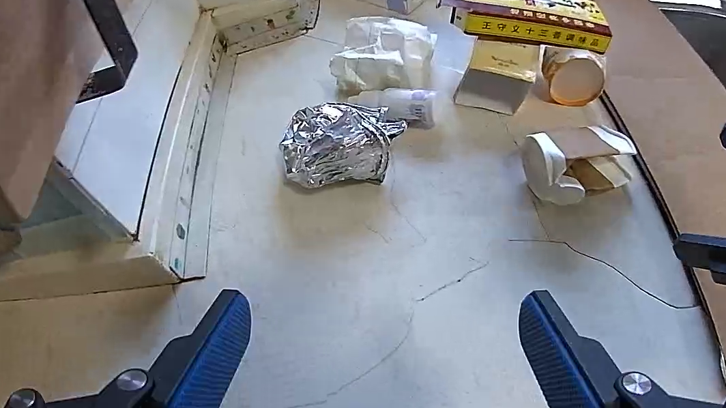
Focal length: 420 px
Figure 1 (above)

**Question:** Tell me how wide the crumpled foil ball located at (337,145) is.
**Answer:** 55 mm.

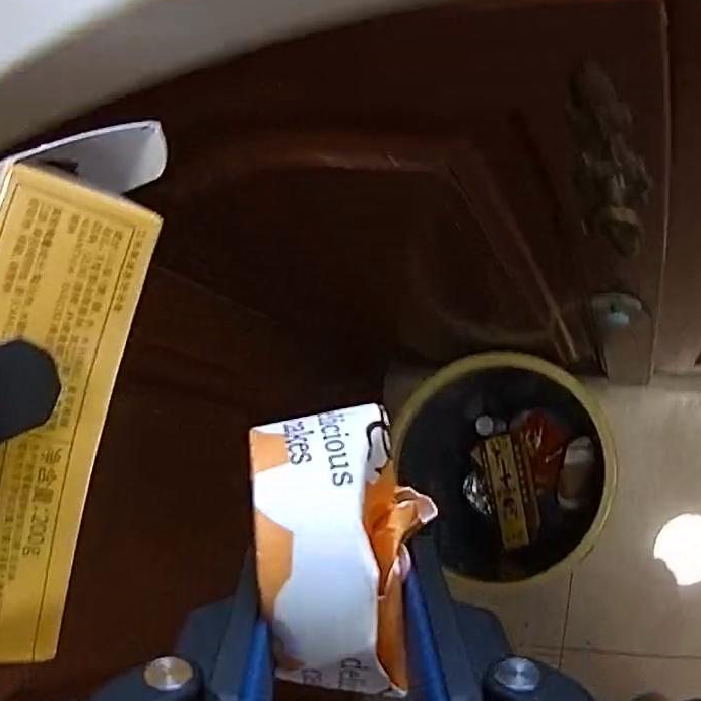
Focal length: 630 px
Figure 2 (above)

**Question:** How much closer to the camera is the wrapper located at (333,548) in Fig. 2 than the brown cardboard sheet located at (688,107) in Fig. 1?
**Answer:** 203 mm.

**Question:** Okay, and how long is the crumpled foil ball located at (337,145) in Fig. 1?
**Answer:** 78 mm.

